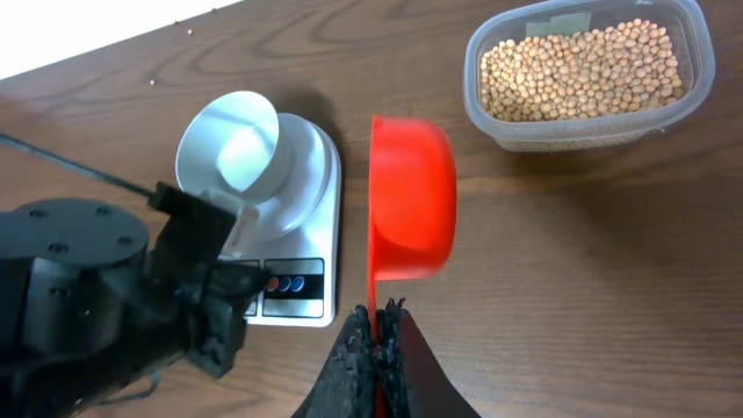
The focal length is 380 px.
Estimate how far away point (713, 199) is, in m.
0.281
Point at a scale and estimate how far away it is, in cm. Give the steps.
Pixel: (282, 242)
Edges: (253, 323), (262, 97)
Apparent size = √((262 − 253)² + (323 − 97)²) = 226 px
Physical size ≈ 22.1 cm
Depth = focal length × physical size ÷ apparent size = 380 × 22.1 ÷ 226 = 37.2 cm
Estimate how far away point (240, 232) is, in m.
0.272
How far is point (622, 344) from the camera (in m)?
0.272
